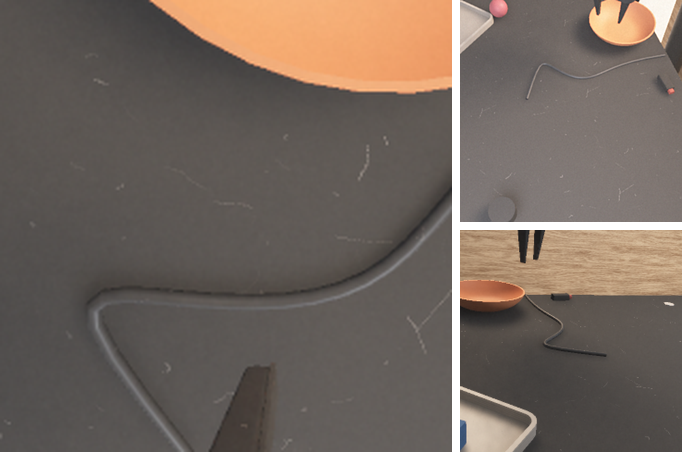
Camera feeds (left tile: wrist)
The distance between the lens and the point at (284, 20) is 15.4 cm.
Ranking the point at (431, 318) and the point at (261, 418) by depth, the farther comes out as the point at (431, 318).
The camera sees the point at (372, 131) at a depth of 19.6 cm.
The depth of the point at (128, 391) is 28.7 cm.
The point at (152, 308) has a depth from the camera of 26.2 cm.
